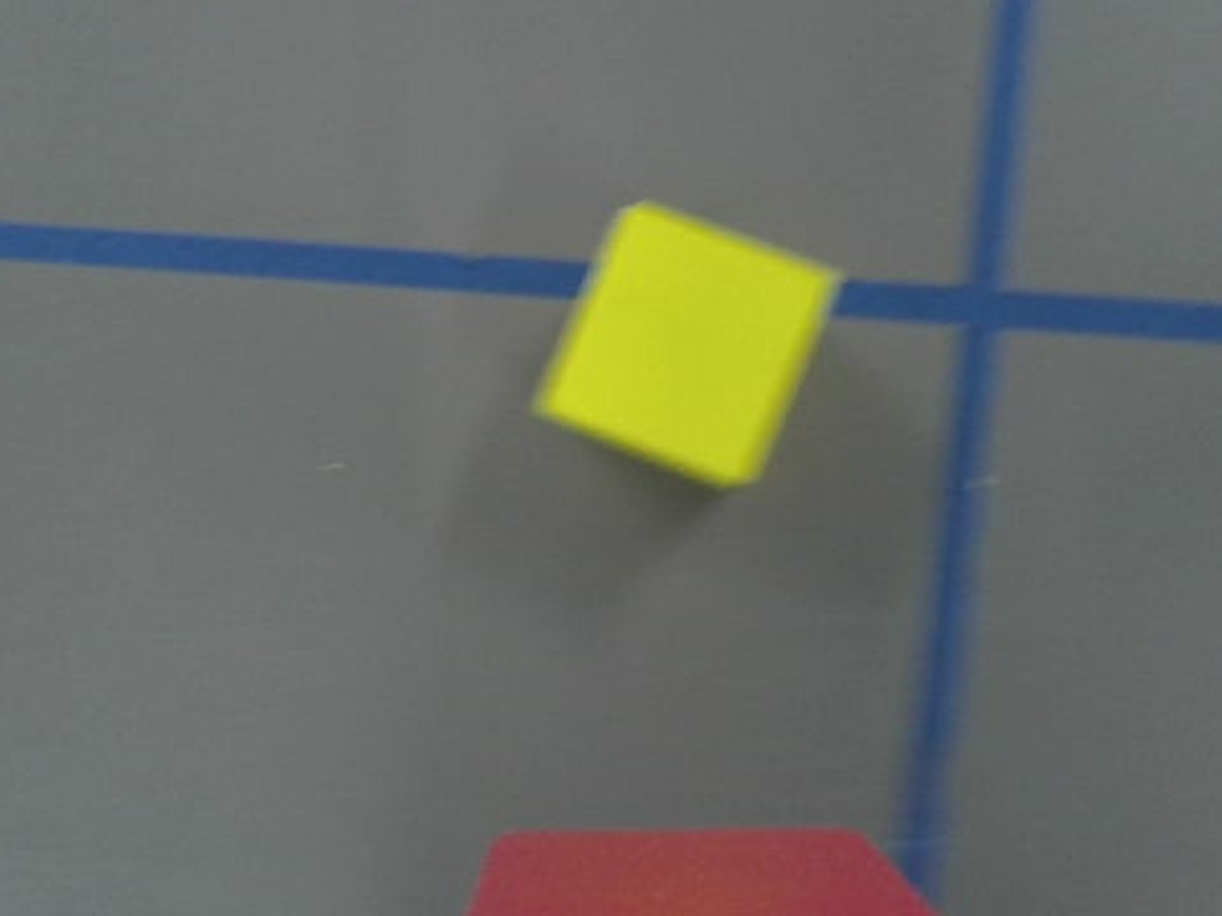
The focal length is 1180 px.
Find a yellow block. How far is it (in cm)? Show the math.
Pixel: (695, 325)
Endpoints: (641, 456), (731, 233)
Apparent size = sqrt((731 - 641)^2 + (456 - 233)^2) = 240 px
Real size ≈ 5.0 cm
Distance from the camera = focal length * real size / apparent size = 1180 * 5.0 / 240 = 24.6 cm
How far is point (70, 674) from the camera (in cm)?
29.5
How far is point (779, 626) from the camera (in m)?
0.298
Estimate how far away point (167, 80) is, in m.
0.289
